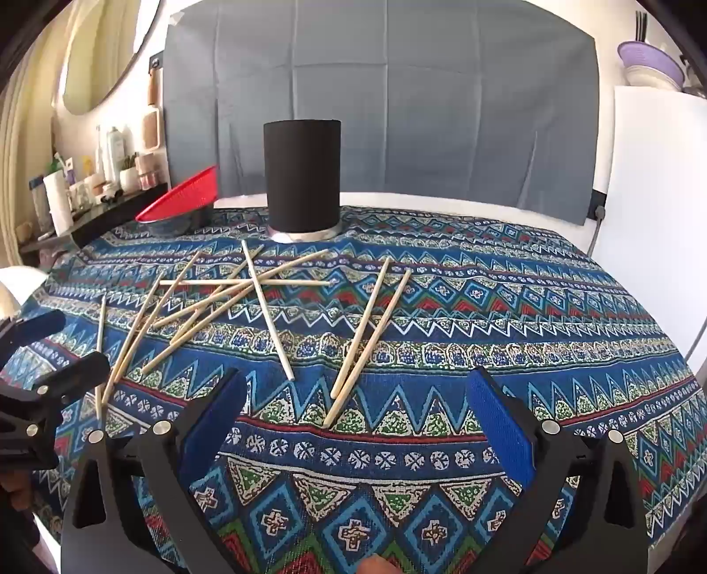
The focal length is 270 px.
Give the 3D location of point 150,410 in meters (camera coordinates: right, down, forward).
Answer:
(-0.133, 0.077, 0.131)

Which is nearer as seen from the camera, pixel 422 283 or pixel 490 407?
pixel 490 407

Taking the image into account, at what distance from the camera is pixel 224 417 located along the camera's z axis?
3.33 inches

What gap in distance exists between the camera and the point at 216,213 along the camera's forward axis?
484 millimetres

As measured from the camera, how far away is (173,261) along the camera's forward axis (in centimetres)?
31.3

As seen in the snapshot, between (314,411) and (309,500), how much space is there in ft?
0.178

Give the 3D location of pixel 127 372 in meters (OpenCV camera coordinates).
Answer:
(-0.177, 0.062, 0.153)

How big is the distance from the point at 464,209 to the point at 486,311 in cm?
42.8

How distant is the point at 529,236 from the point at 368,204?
0.351 meters

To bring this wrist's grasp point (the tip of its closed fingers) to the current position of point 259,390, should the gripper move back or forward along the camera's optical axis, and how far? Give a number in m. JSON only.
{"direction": "forward", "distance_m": 0.028}

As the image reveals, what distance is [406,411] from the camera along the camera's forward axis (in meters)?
0.148

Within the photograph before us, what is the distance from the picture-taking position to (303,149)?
296 mm

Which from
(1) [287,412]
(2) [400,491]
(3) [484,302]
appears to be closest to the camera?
(2) [400,491]

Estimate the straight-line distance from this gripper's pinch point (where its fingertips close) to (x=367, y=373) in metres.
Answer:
0.048

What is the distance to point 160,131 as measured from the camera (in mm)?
490

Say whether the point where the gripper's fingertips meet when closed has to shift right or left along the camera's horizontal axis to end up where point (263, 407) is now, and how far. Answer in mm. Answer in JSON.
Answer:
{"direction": "left", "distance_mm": 54}

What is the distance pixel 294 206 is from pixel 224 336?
20.4 cm

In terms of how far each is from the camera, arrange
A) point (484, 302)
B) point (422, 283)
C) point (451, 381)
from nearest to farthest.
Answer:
1. point (451, 381)
2. point (484, 302)
3. point (422, 283)

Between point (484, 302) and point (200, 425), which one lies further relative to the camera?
point (484, 302)

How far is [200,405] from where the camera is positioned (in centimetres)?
7.6

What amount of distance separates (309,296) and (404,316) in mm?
87

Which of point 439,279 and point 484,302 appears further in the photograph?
point 439,279

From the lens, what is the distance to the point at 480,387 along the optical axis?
3.75 inches

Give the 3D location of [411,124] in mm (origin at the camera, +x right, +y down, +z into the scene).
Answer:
(125, -362, 491)

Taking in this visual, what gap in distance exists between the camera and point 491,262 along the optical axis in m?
0.319

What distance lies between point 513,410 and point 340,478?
8.8 cm

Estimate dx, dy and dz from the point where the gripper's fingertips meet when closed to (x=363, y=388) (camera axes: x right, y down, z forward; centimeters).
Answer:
(0.6, 2.2, 3.4)
